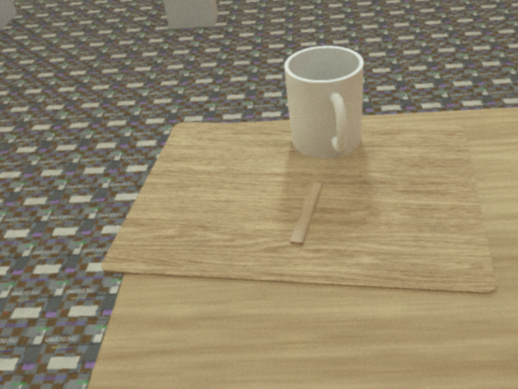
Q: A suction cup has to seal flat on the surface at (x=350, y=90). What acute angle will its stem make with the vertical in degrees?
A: 89 degrees.
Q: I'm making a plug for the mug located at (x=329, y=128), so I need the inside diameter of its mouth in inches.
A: 2.8 inches.
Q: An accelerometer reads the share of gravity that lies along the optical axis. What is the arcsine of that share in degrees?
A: 40 degrees.
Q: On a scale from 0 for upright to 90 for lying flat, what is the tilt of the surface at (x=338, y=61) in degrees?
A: 0 degrees.
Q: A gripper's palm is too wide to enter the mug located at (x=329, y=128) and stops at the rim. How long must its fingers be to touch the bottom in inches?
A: 3.4 inches.
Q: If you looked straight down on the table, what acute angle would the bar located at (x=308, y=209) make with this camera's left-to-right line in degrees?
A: 73 degrees.
